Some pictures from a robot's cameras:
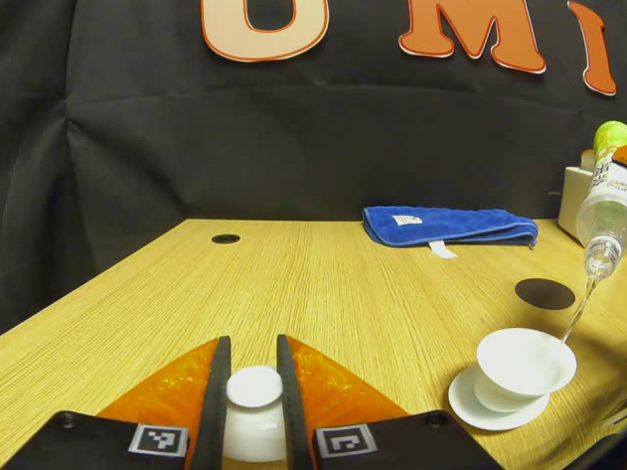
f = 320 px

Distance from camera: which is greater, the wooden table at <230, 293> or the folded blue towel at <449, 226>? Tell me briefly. The folded blue towel is further.
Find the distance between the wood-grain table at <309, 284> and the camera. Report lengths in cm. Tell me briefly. 42.7 centimetres, roughly.
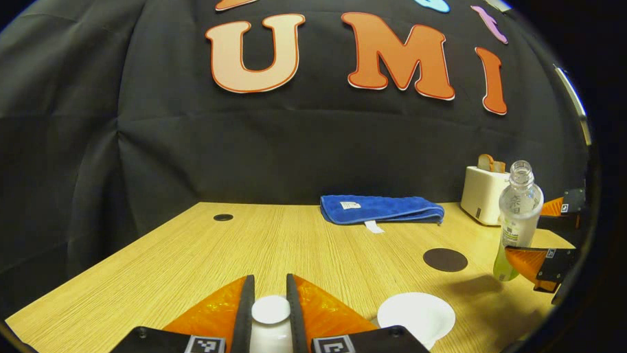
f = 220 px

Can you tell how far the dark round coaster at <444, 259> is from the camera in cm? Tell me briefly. The depth is 34.0 centimetres.
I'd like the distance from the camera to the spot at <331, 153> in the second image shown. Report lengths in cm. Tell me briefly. About 66.2 centimetres from the camera.
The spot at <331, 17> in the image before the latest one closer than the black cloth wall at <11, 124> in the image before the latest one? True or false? False
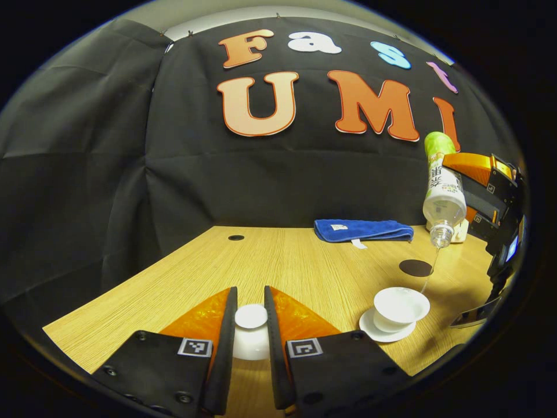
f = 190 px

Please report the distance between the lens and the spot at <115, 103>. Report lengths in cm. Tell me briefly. 36.1 centimetres from the camera.
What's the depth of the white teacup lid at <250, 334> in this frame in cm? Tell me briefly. About 8.5 centimetres.
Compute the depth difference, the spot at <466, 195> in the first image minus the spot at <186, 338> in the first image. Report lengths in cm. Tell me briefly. The spot at <466, 195> in the first image is farther by 40.1 centimetres.
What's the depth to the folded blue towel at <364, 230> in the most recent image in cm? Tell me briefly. Estimated at 59.8 centimetres.
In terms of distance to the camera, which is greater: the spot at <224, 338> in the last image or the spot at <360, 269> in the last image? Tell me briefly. The spot at <360, 269> in the last image lies farther out.
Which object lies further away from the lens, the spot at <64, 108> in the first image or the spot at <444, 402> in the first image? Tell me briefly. The spot at <64, 108> in the first image lies farther out.
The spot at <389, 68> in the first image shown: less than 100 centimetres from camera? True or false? True
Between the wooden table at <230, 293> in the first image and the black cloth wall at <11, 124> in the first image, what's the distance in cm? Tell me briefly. Estimated: 56.1 centimetres.
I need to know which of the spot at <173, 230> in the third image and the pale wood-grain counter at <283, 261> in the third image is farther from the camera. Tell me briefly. The spot at <173, 230> in the third image lies farther out.
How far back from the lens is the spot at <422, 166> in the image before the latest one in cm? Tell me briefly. Close to 66.6 centimetres.
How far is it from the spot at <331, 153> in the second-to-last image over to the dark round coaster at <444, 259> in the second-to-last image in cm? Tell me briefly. It comes to 45.8 centimetres.
